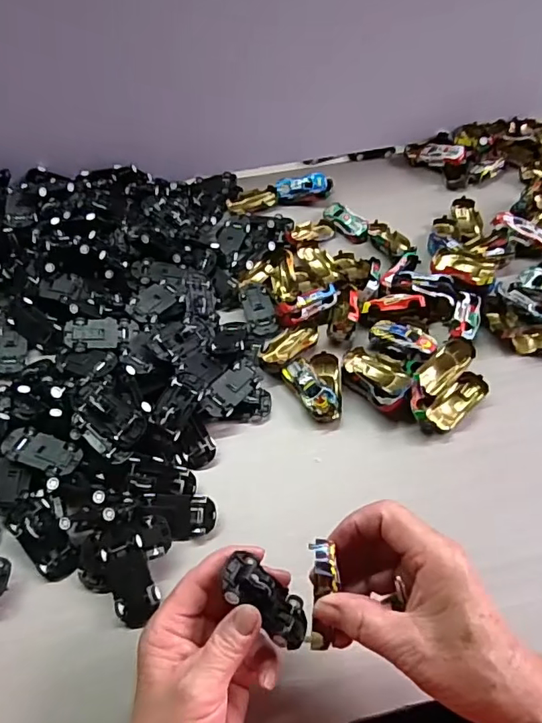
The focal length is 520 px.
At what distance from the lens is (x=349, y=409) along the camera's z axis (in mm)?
478

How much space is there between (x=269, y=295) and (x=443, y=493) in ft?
0.832

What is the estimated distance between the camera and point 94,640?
0.371 metres

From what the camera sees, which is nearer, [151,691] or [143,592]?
[151,691]

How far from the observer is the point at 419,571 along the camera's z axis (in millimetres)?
272

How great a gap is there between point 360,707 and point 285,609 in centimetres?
9.2

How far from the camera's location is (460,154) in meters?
0.646

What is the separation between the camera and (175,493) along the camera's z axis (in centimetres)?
41.8

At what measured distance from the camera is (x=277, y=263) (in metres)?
0.570

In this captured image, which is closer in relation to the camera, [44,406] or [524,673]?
[524,673]

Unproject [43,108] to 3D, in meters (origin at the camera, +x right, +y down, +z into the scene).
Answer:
(-0.466, -0.517, 1.073)

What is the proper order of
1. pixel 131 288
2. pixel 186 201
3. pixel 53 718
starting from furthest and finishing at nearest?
pixel 186 201 → pixel 131 288 → pixel 53 718

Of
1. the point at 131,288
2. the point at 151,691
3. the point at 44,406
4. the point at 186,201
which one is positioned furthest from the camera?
the point at 186,201

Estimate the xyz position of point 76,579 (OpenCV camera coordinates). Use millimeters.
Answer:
(-145, 163, 392)

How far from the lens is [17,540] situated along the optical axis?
40.1 cm

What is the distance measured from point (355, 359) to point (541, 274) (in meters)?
0.221

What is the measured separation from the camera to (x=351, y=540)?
30.2 cm

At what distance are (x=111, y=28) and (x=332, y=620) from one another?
120.2 centimetres

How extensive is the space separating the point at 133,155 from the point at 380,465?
93.5 centimetres

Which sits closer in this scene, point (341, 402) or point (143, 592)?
point (143, 592)

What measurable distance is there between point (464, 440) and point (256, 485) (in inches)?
7.19

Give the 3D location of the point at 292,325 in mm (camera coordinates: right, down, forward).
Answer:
(21, -35, 516)

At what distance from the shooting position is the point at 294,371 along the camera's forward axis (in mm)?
481
